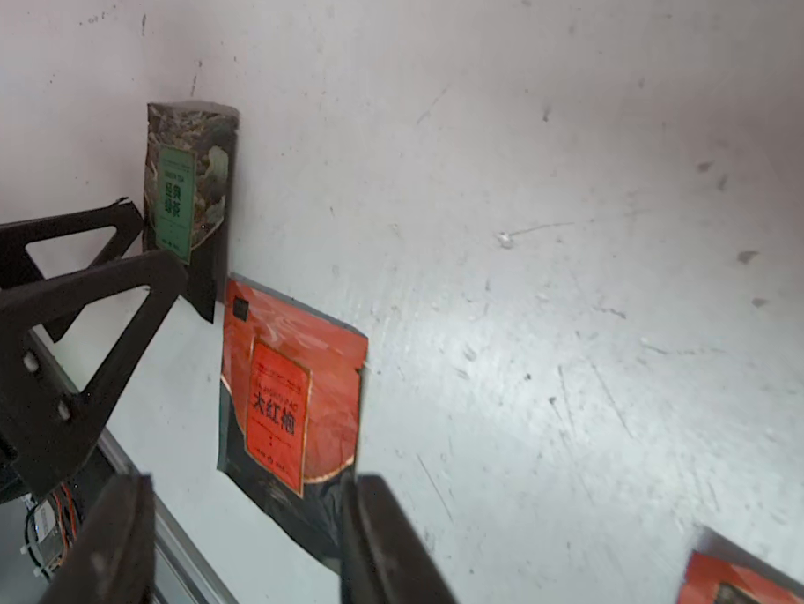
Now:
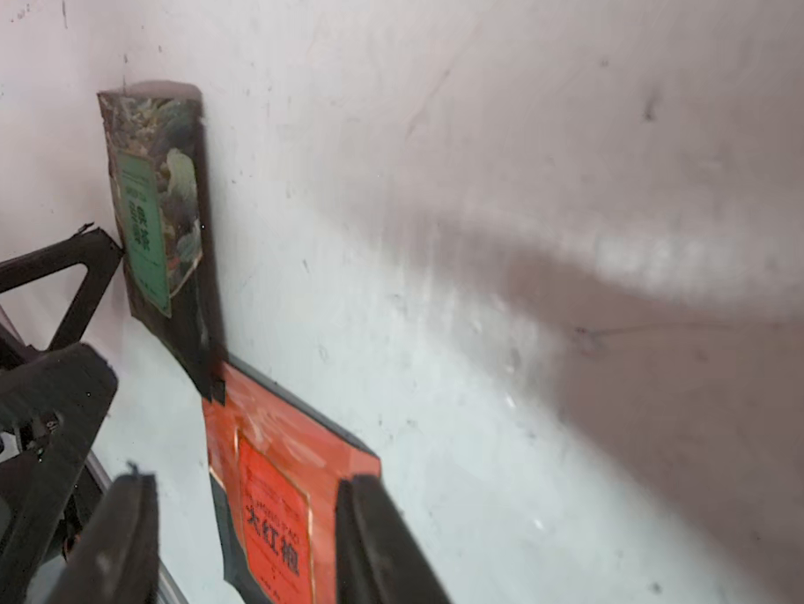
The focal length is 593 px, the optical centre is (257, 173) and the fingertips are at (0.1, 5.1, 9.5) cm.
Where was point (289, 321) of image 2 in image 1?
[310, 251]
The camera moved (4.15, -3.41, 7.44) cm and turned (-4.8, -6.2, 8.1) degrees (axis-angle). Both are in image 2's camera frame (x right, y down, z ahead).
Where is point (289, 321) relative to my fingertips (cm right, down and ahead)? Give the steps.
Same point in image 1: (310, 251)
Lens distortion: small
Without the rotation = (310, 251) rotated by (4.8, 6.2, -8.1) degrees = (382, 189)
Disparity in y = 189 - 321 = -132 px
Pixels from centre = 189 - 173 = 16 px
Depth = (focal length * move down - pixels from centre * move ahead) / disparity = (593 * (-3.41) - 16 * 7.44) / (-132) = (-2022.13 - 119.04) / (-132) = -2141.17 / (-132) = 16.2 cm
Right of the camera ≈ 0.9 cm
Down from the camera ≈ 3.8 cm
Offset = (right, down, depth) - fingertips = (0.9, 3.8, 16.2) - (0.1, 5.1, 9.5) = (0.8, -1.3, 6.7) cm
Between the fingers? no
